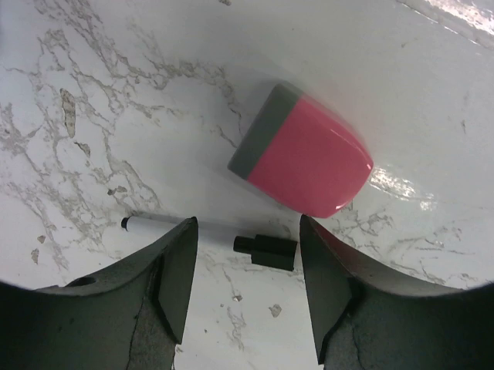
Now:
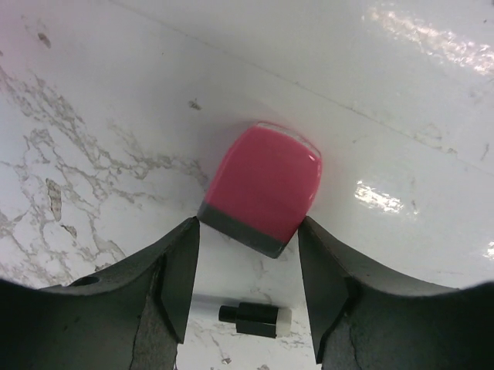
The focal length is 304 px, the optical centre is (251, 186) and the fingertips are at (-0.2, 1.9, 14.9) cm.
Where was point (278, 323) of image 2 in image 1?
[296, 256]
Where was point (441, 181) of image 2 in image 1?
out of view
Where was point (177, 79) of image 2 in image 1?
out of view
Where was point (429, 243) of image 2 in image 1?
[475, 174]
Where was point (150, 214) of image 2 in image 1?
[167, 131]
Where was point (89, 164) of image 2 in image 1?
[106, 72]
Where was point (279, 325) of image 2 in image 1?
[297, 258]
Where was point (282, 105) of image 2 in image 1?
out of view
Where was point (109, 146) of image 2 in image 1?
[128, 51]
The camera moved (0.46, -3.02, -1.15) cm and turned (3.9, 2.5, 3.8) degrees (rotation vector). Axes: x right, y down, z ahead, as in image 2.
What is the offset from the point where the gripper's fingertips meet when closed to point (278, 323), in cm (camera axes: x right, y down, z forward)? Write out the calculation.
In image 1: (296, 256)
Lens distortion: small
With the camera's turn undone = (296, 256) rotated by (-3.9, -2.5, -3.8) degrees = (288, 275)
Shift in y = 275 - 323 = -48 px
Pixels from centre = 275 - 186 = 89 px
Depth = (focal length * move down - pixels from centre * move ahead) / shift = (304 * (-3.02) - 89 * (-1.15)) / (-48) = (-918.08 - (-102.35)) / (-48) = -815.73 / (-48) = 17.0 cm
Right of the camera = (x - centre x) * depth / focal length = (278 - 251) * 17.0 / 304 = 1.5 cm
Down from the camera = (y - centre y) * depth / focal length = (323 - 186) * 17.0 / 304 = 7.7 cm
From the fingertips = (right, down, depth) - fingertips = (1.5, 7.7, 17.0) - (-0.2, 1.9, 14.9) = (1.7, 5.8, 2.1) cm
Between the fingers? no
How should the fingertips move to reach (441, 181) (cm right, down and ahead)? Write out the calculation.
In image 1: out of view, so can't triangulate
Depth: about 13.3 cm
Right of the camera = (x - centre x) * depth / focal length = (441 - 251) * 13.3 / 304 = 8.3 cm
Down from the camera = (y - centre y) * depth / focal length = (181 - 186) * 13.3 / 304 = -0.2 cm
From the fingertips = (right, down, depth) - fingertips = (8.3, -0.2, 13.3) - (-0.2, 1.9, 14.9) = (8.5, -2.1, -1.6) cm
Between the fingers? no
